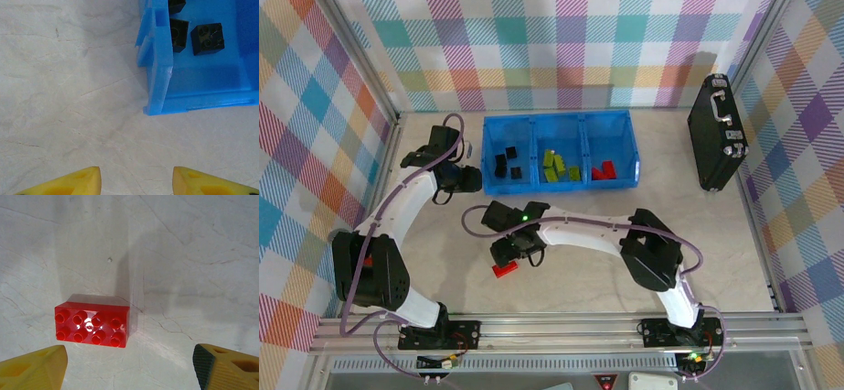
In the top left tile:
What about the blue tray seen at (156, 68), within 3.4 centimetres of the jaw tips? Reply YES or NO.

NO

